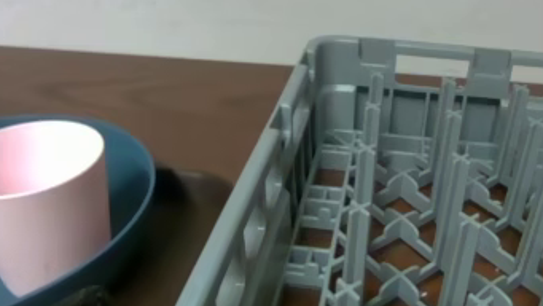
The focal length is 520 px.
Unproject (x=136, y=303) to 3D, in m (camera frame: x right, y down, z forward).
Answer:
(-0.076, 0.087, 0.317)

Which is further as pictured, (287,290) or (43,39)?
(43,39)

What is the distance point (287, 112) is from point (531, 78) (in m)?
0.393

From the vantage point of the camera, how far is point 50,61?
636mm

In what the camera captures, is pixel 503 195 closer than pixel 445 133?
No

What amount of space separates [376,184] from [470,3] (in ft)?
0.867

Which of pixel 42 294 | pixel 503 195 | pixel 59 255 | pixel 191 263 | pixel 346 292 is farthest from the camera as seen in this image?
pixel 503 195

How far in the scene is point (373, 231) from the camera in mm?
357

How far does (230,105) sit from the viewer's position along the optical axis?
534 mm

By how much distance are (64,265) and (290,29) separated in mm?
381

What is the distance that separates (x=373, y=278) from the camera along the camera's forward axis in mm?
311

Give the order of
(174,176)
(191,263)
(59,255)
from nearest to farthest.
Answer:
(59,255)
(191,263)
(174,176)

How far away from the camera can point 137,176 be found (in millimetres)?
356

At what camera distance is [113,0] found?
2.035 ft

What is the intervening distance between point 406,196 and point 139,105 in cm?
29.0

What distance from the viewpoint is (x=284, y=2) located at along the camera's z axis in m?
0.577

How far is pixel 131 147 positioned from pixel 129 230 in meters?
0.090

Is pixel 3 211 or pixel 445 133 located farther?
pixel 445 133

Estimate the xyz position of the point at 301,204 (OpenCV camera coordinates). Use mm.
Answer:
(22, 35, 357)

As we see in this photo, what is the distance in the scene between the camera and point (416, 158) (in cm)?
40.4

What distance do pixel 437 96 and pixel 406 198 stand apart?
8.7 cm

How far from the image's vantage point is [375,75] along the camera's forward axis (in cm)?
39.7

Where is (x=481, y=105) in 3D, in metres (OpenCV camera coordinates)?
(0.168, -0.037, 0.392)
